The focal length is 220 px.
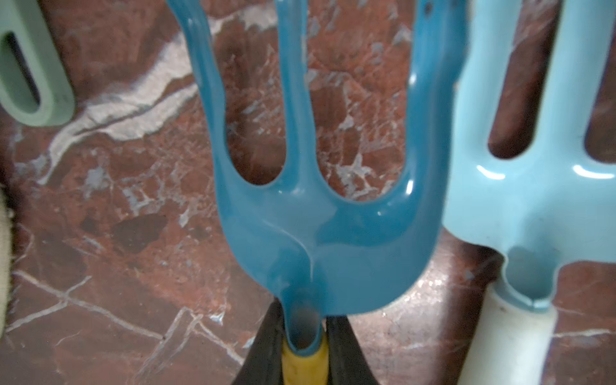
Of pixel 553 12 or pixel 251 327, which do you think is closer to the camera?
pixel 553 12

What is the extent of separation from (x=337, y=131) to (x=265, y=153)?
27 millimetres

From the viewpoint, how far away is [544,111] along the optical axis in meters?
0.065

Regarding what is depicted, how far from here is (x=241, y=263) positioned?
0.090 metres

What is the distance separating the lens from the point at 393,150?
0.247 ft

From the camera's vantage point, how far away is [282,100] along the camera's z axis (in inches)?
2.91

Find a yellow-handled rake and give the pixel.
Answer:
[317,240]

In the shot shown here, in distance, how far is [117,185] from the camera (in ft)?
0.289

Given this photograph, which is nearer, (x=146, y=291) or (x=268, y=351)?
(x=268, y=351)

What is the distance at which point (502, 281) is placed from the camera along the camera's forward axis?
0.074 m

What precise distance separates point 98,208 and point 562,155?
16.9 cm

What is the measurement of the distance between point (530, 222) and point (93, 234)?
0.556 feet

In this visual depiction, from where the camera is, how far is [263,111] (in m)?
0.076

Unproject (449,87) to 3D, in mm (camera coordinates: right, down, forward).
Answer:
(44, -30, 67)

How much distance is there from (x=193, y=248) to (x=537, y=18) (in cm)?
13.9

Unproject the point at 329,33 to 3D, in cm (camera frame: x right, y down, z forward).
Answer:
(0.7, -4.6, 6.8)

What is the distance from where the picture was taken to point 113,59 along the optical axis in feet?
0.246
